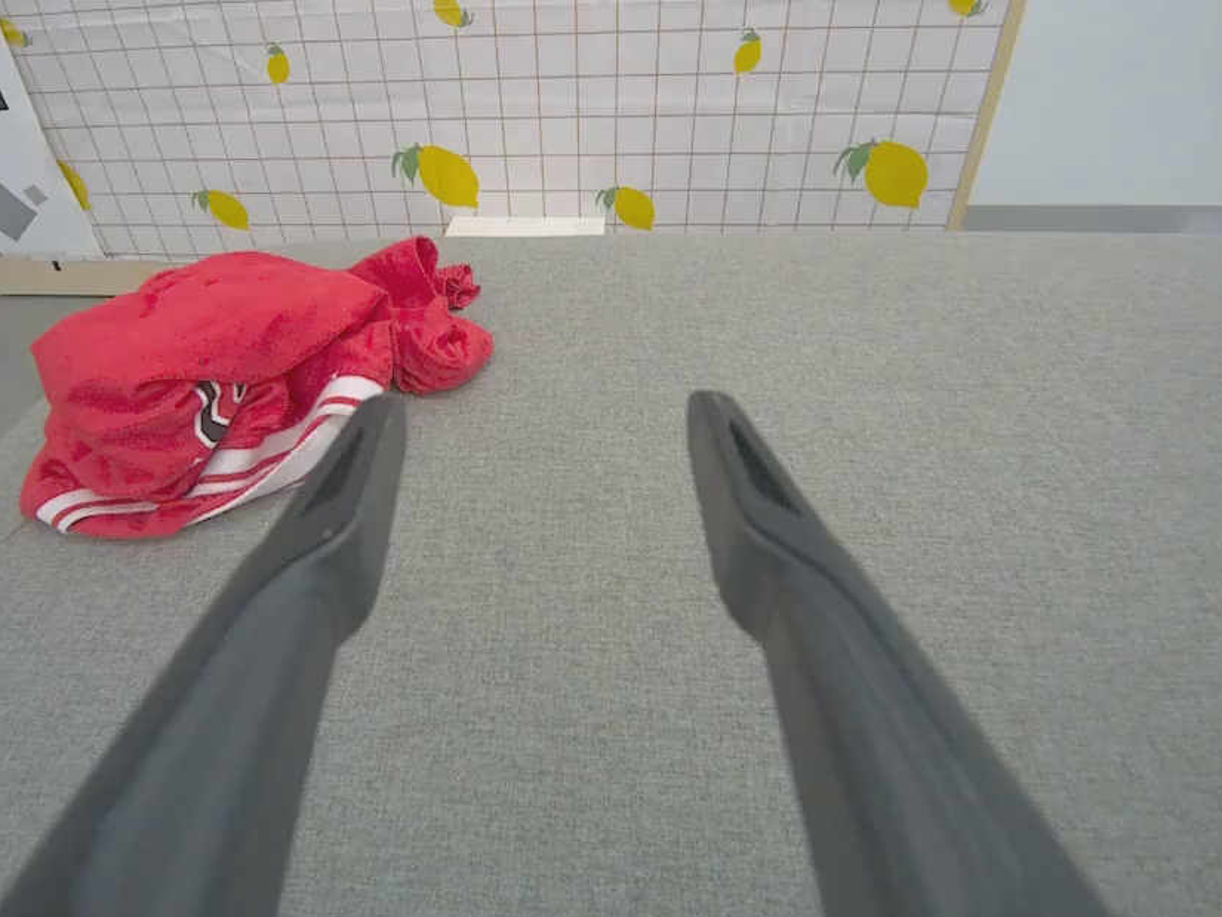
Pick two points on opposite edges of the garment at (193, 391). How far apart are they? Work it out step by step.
Real size ~ 22.4 cm
Opposite edges: (37, 454), (472, 280)
Apparent size = sqrt((472 - 37)**2 + (454 - 280)**2) = 469 px
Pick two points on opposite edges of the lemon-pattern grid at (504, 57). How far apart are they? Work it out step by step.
Real size ~ 122.4 cm
Opposite edges: (17, 57), (993, 57)
Apparent size = 993 - 17 = 976 px
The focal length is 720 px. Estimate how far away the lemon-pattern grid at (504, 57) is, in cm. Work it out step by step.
Depth = focal length * real size / apparent size = 720 * 122.4 / 976 = 90.3 cm
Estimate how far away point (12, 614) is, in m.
0.270
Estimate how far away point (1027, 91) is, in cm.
100.9
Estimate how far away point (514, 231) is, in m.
0.988
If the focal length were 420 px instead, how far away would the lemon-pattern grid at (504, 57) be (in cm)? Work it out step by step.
Depth = focal length * real size / apparent size = 420 * 122.4 / 976 = 52.7 cm
